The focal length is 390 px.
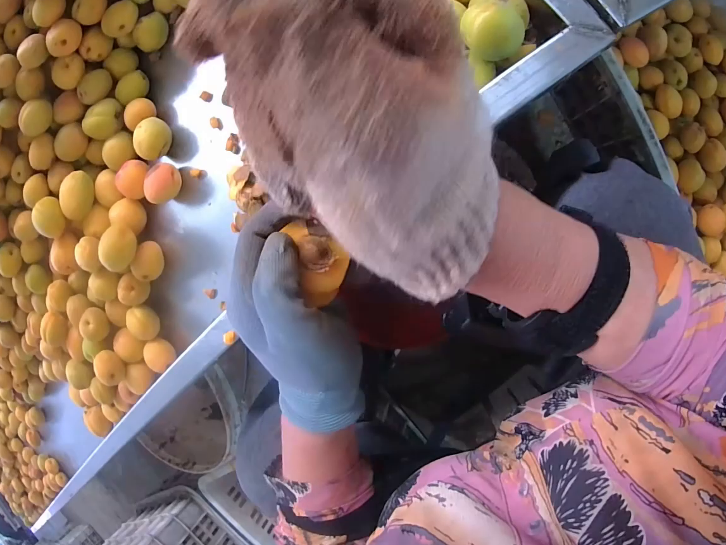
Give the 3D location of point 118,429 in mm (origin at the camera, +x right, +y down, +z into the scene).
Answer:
(-324, 203, 407)

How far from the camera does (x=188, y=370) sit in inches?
13.24

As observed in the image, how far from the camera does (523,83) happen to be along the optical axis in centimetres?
22.0

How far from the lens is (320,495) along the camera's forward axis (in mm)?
238

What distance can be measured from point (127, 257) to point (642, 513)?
43.8 cm

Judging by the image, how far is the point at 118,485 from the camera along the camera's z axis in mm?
1257

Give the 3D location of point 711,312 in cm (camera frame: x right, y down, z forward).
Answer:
(17.2, 2.1, 13.6)

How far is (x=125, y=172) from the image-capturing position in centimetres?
33.7

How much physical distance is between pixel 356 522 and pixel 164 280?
1.013 feet

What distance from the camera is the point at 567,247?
0.131 m

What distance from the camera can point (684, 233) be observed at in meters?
0.190

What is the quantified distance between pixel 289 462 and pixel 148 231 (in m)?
0.289

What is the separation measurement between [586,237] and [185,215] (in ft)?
1.155

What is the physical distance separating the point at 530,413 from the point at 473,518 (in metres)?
0.088

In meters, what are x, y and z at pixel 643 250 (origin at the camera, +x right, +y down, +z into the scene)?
(0.133, -0.010, 0.150)

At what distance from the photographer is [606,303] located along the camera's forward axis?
138 mm

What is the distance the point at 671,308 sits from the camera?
0.138m
